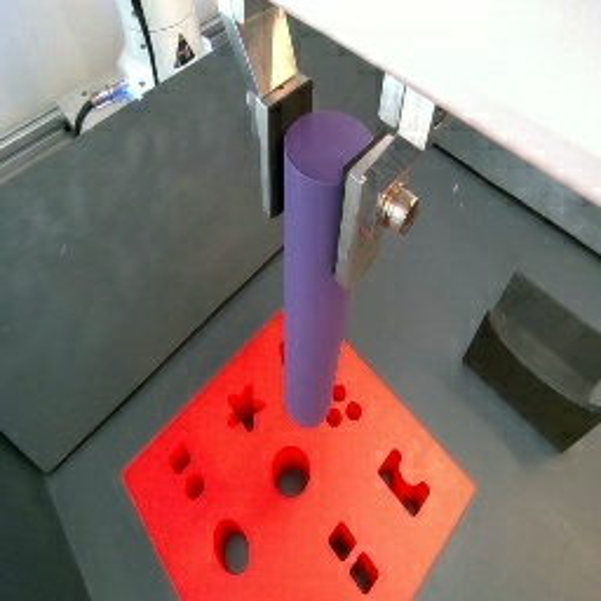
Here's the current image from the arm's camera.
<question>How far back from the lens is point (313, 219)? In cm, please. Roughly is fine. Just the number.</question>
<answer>13</answer>
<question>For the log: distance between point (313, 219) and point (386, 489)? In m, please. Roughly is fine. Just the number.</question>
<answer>0.25</answer>
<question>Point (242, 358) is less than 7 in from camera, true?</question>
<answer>no</answer>
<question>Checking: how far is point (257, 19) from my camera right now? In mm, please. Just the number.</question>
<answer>120</answer>
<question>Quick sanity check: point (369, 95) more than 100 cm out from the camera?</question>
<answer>no</answer>
